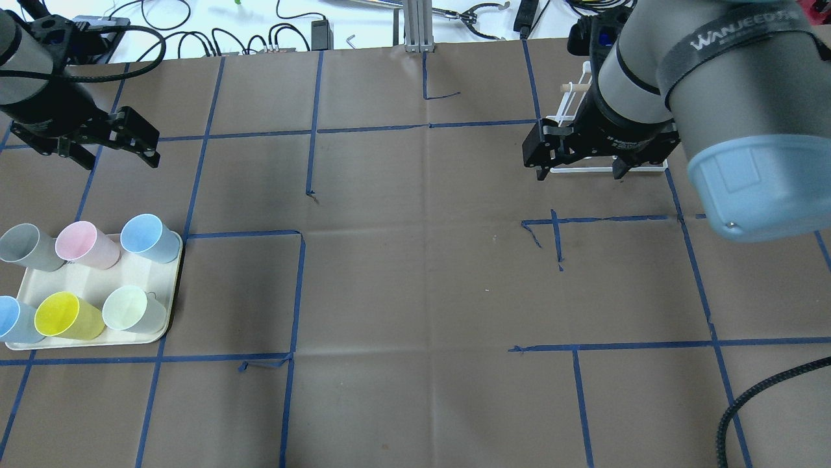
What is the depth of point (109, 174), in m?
0.982
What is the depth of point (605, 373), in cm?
75.4
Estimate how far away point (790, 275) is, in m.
0.808
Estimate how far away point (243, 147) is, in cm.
98.7
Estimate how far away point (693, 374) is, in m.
0.748
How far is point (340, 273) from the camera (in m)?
0.856
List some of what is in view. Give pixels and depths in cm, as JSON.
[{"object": "yellow cup", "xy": [60, 314], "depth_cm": 80.6}, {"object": "aluminium frame post", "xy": [419, 38], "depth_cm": 103.2}, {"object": "black power adapter", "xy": [322, 36], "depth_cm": 120.3}, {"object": "pink cup", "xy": [78, 242], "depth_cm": 86.5}, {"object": "grey cup", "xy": [41, 255], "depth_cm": 84.4}]
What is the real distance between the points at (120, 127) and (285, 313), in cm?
41.9
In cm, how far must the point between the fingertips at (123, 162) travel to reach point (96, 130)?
9.2
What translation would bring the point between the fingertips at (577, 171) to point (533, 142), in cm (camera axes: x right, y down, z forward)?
-7.2, -2.0, -7.5
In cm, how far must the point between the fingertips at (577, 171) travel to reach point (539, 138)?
11.7
